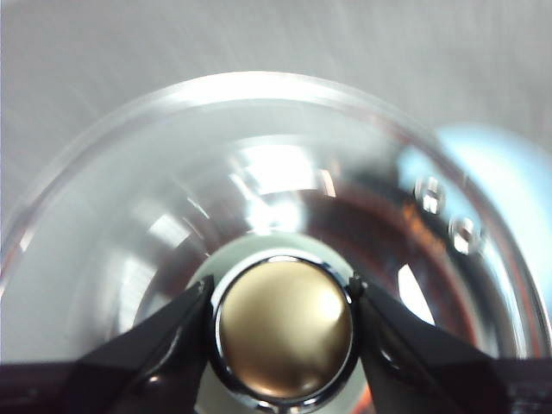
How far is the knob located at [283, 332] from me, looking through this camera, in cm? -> 10.2
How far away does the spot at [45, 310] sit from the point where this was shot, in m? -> 0.349
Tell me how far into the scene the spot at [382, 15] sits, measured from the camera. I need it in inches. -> 21.9
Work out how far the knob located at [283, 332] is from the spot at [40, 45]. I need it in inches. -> 22.0
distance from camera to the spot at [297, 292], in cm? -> 10.6
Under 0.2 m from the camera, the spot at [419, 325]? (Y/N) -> Y
